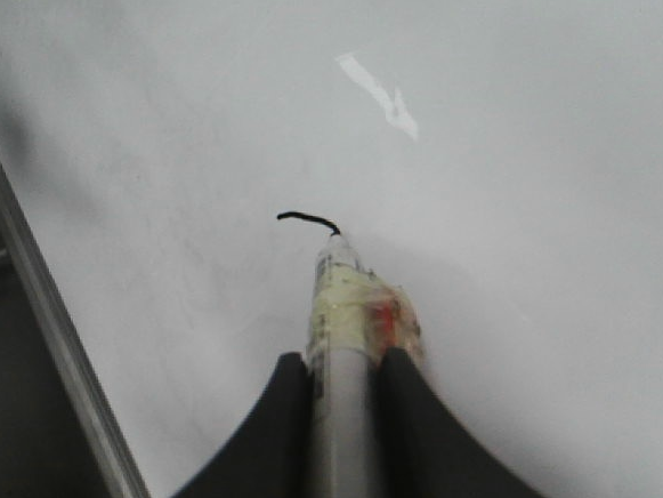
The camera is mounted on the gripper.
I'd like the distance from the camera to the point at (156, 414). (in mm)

250 millimetres

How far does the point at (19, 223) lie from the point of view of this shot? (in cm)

32.0 centimetres

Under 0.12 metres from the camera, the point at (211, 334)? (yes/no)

no

